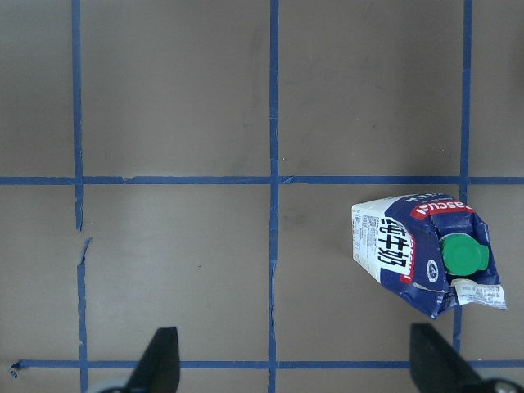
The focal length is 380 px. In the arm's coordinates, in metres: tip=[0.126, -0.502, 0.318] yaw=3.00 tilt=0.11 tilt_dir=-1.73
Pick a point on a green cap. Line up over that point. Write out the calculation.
Green cap: pixel (467, 257)
Spot straight below the gripper: (274, 241)
Error right in the picture ≈ 0.142 m
Error up in the picture ≈ 0.007 m, after correcting for the viewing angle (in raw pixels, the point is below the landing spot)
Picture right, in the arm's axes = (cos(yaw), sin(yaw)) = (cos(3.00), sin(3.00)) = (-0.990, 0.141)
Picture up, in the arm's axes = (-sin(yaw), cos(yaw)) = (-0.141, -0.990)
Move = error right × picture right + error up × picture up = 0.142 × (-0.990, 0.141) + 0.007 × (-0.141, -0.990) = (-0.142, 0.013) m
Goal = tip + move = (0.126, -0.502) + (-0.142, 0.013) = (-0.016, -0.489) m
Length of the move = √((-0.142)² + 0.013²) = 0.143 m
Lined up already (within 0.02 m)? 0.143 ≥ 0.02, so no
